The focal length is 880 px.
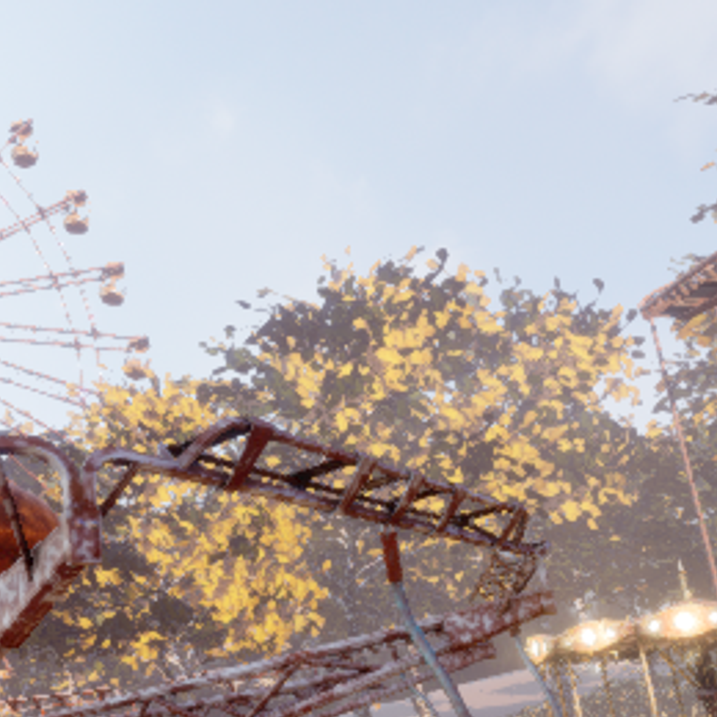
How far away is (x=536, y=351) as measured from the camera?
2872 inches

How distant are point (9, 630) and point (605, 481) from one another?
226 feet

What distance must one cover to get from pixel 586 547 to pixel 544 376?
14.6 m

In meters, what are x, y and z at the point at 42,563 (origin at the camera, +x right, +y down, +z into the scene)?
(-0.69, 0.45, 1.80)

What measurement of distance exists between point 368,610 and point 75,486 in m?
71.7

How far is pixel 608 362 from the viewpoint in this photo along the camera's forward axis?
72665 millimetres

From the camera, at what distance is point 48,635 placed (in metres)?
32.4

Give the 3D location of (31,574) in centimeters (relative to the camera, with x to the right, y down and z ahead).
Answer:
(-73, 48, 183)

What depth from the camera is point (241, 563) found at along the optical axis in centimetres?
3919

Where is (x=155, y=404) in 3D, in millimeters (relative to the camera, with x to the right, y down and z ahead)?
(-8796, 2073, 37131)

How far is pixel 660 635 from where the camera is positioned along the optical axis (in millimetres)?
18949

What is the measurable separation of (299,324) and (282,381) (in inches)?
190

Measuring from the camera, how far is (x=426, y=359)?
57139 millimetres

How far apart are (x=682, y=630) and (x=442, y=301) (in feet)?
126

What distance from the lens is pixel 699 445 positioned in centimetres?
6653

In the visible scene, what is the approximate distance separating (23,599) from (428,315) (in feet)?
182

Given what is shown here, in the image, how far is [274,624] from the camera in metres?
36.5

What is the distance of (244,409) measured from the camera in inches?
2146
